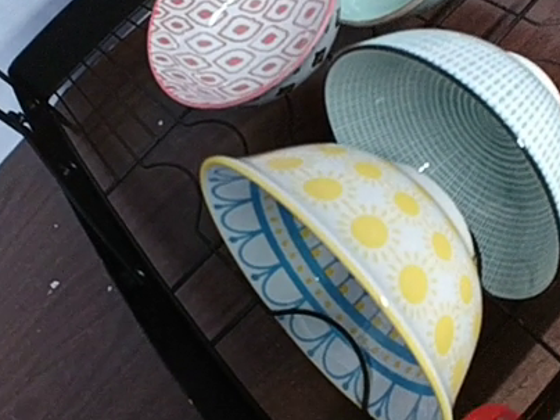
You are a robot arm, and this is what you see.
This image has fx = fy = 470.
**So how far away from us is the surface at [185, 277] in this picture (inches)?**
10.2

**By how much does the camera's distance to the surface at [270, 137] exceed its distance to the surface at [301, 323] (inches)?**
2.7

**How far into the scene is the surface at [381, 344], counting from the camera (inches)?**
7.4

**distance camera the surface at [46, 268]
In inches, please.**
12.2

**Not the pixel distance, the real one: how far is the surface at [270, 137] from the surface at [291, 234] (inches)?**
3.6

